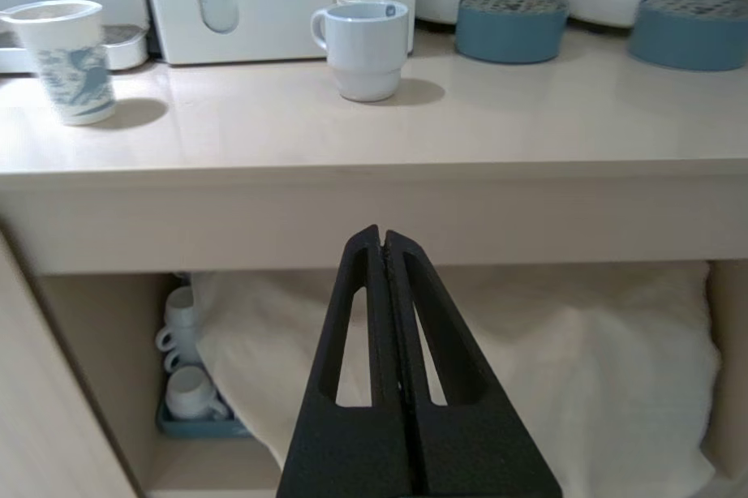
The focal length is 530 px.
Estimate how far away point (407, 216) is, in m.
0.44
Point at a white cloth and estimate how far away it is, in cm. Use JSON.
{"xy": [590, 330], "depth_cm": 67.1}
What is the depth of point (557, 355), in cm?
67.8
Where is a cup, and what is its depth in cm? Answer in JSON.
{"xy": [363, 38], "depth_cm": 45.6}
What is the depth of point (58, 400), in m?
0.57
